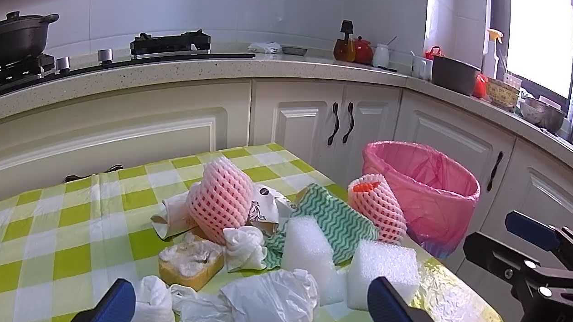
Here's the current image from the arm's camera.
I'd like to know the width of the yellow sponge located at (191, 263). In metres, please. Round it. roughly 0.07m
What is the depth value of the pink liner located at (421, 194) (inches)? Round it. Depth: 14in.
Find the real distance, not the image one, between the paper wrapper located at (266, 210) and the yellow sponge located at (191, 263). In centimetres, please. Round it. The distance is about 12cm.
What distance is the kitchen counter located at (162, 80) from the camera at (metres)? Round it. I'd estimate 0.48m.
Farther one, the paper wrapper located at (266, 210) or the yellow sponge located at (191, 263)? The paper wrapper is the more distant one.
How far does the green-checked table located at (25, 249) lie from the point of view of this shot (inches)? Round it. Roughly 12in.
